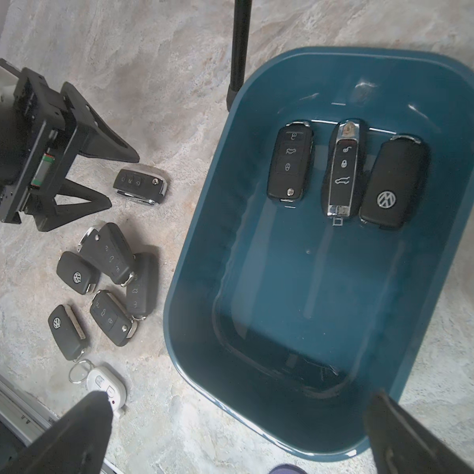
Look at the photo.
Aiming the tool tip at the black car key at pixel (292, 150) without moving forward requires 4.7 centimetres right and 5.4 centimetres up.
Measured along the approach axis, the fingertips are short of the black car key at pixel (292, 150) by 18.5 centimetres.
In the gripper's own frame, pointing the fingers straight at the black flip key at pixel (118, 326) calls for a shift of 13.5 centimetres left and 12.0 centimetres down.
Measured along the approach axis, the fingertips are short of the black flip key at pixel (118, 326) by 16.8 centimetres.
